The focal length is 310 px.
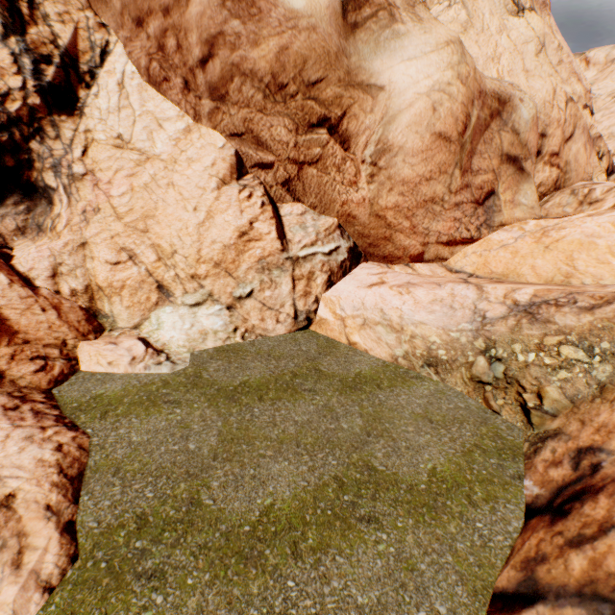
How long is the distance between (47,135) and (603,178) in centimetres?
2339

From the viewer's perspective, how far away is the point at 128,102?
10344 millimetres

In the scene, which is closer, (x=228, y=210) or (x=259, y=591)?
(x=259, y=591)

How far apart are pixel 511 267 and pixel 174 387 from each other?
10.6 metres

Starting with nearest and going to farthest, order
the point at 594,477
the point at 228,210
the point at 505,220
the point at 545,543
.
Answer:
the point at 545,543, the point at 594,477, the point at 228,210, the point at 505,220

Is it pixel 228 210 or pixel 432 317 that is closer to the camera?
pixel 432 317

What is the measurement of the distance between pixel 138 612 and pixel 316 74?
489 inches

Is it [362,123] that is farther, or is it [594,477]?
[362,123]

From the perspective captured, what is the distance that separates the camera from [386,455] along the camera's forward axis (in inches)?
230

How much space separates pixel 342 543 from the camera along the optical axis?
14.3 feet

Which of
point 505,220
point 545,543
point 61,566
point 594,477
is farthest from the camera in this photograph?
point 505,220

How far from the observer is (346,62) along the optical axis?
979 centimetres

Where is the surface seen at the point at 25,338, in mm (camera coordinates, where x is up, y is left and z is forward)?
(-688, 6213, 6773)

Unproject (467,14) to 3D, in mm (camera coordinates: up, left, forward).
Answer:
(12616, -6898, 13258)

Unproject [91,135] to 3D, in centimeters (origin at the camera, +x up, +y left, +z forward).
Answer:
(556, 699, 997)

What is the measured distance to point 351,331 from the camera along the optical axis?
947cm

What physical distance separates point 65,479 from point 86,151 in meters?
9.80

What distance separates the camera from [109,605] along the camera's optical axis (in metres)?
3.46

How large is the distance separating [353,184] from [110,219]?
7745mm

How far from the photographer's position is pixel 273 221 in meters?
10.2

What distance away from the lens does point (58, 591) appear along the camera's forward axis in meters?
3.51

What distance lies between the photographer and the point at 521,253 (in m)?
10.1

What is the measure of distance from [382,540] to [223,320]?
652 cm
